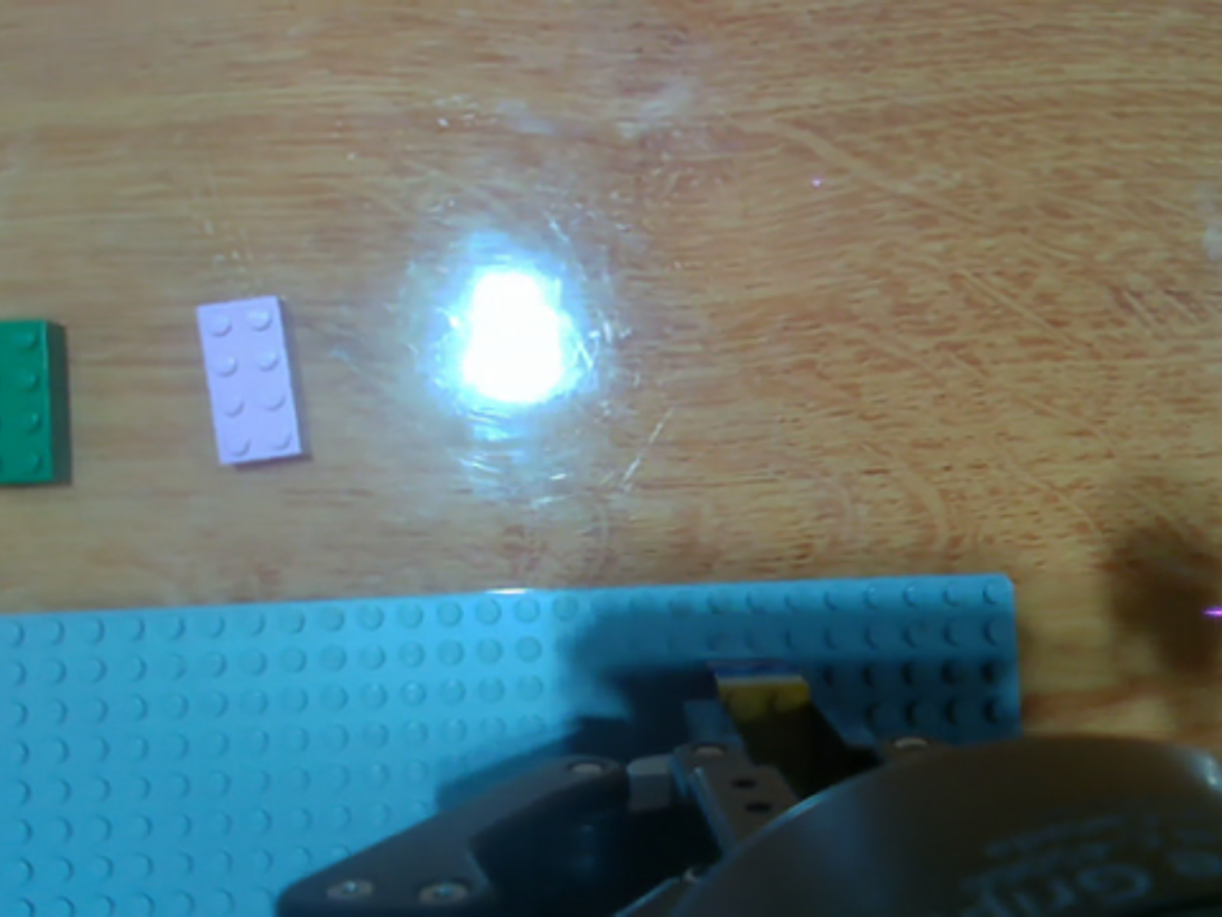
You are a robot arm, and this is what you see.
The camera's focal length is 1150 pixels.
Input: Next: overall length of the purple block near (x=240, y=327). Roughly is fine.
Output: 32mm.
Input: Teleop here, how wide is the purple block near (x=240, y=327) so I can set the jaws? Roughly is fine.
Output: 16mm.
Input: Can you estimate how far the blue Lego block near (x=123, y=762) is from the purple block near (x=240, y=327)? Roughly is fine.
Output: 90mm.
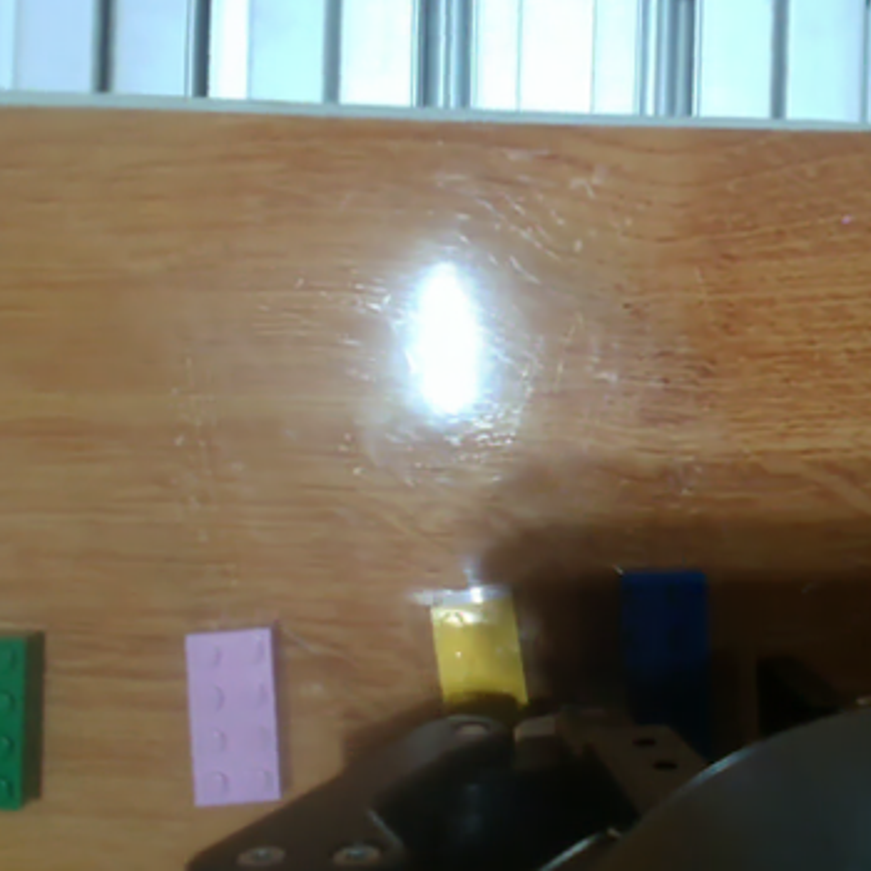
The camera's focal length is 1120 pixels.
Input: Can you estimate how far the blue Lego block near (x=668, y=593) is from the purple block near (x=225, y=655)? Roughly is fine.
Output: 85mm.
